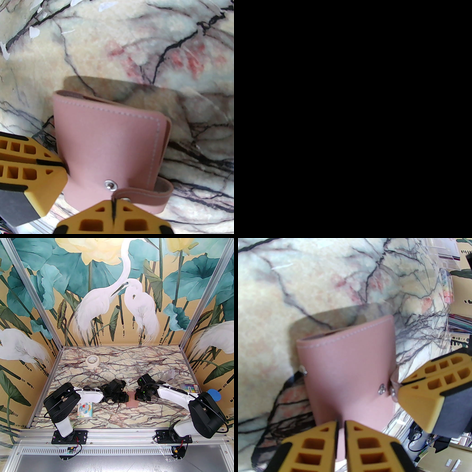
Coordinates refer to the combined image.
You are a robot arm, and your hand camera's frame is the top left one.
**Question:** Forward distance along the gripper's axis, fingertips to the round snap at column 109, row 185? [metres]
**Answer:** about 0.011 metres

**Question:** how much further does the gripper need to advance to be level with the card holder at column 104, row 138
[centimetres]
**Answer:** about 1.9 centimetres

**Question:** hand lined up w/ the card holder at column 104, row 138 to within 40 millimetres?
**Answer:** yes

